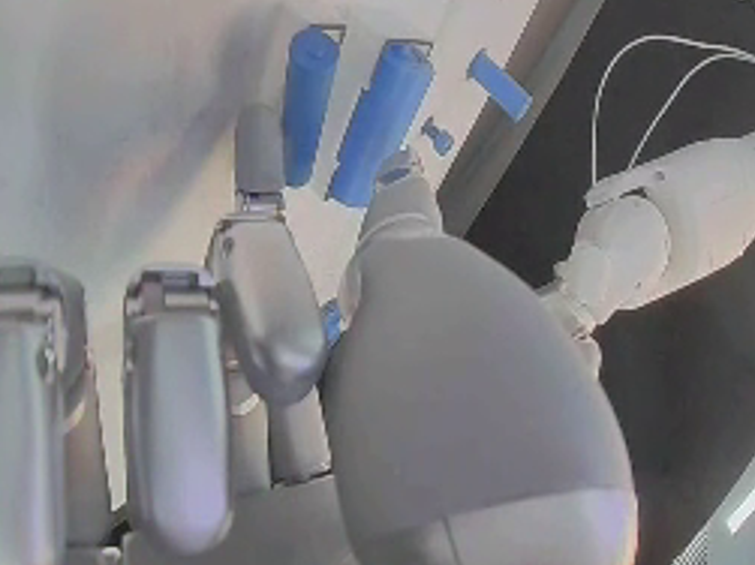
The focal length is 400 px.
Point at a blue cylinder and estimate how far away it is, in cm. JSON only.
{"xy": [404, 76], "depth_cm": 14.8}
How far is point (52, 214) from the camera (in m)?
0.100
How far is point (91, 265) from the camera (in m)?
0.123
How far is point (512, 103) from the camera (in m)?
0.234
